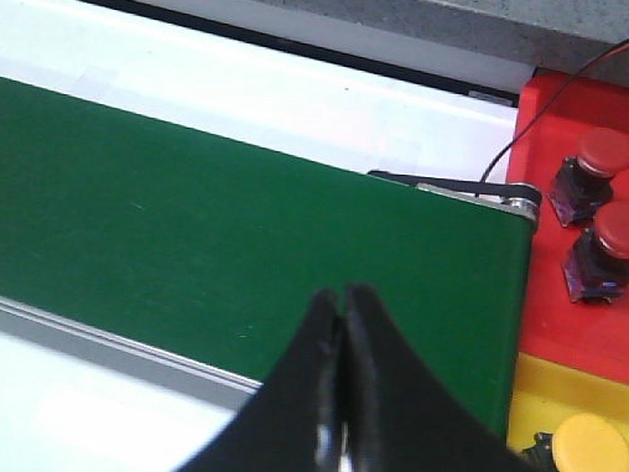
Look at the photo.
Operator: Relative to the TCP, is the red button located at (627, 229) off to the right? Answer yes or no.
Robot: yes
Operator: Gripper needs to face the yellow button located at (591, 450). What's the shift across and up/down?
Robot: The in-plane displacement between the gripper axis and the yellow button located at (591, 450) amounts to 11.7 centimetres right and 15.8 centimetres down.
Operator: What's the approach distance from the fingertips to the red button located at (627, 229)?
Robot: In the gripper's forward direction, the gap from the tips to the red button located at (627, 229) measures 23.9 centimetres.
Operator: Along the gripper's pointing direction, how far is the fingertip plane from the yellow button located at (591, 450)?
Robot: In the pointing direction, the distance still to close between the jaws and the yellow button located at (591, 450) is 13.1 centimetres.
